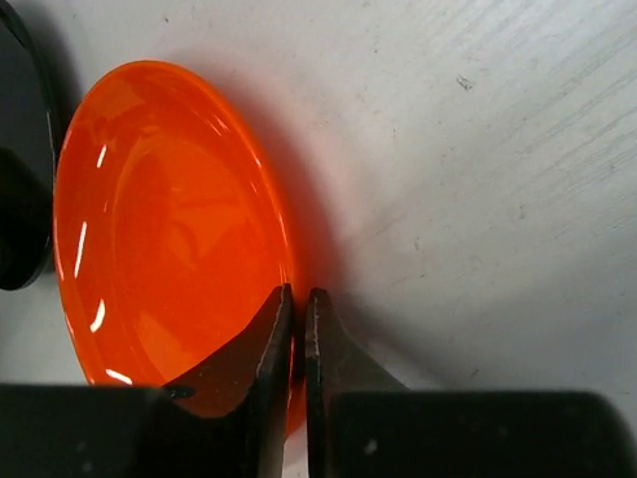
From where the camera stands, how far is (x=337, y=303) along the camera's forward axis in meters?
0.149

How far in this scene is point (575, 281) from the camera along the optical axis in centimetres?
10.7

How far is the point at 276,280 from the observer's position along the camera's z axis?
156 millimetres

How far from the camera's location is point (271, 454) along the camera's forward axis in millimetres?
81

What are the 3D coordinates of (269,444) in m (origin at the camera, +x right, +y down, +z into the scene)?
(-0.007, 0.032, 0.078)

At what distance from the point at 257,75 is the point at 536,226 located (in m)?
0.095

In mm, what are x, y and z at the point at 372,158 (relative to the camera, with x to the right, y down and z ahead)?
(14, -21, 135)

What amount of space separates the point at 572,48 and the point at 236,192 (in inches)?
4.03

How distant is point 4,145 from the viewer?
27.6 centimetres

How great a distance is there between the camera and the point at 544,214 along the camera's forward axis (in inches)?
4.29

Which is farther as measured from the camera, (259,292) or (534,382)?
(259,292)

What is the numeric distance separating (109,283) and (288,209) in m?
0.119

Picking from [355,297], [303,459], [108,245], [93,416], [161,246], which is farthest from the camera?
[108,245]

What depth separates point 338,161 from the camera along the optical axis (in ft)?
0.466

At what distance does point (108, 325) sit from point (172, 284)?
47 mm

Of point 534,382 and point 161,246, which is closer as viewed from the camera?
point 534,382

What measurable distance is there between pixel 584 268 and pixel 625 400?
0.094 ft

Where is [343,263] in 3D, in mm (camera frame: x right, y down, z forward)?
(7, 7, 145)

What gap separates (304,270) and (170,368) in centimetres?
8.8

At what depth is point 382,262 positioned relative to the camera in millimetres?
137

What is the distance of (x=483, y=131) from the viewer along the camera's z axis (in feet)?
0.377

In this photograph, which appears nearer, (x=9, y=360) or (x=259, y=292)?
(x=259, y=292)

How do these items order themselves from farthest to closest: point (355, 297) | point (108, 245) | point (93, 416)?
point (108, 245) → point (355, 297) → point (93, 416)
